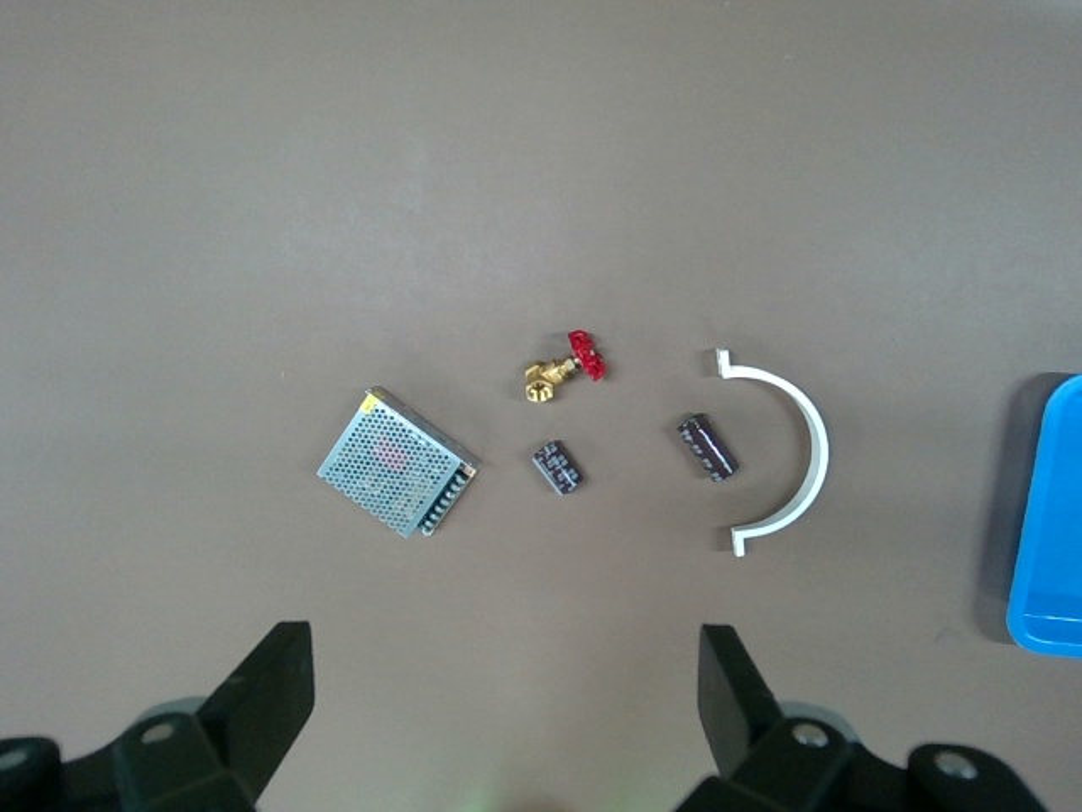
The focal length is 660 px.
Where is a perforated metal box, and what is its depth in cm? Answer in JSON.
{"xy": [393, 460], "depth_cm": 63.2}
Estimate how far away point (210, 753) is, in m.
0.099
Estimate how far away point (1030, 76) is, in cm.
56.5
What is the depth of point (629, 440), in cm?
64.2
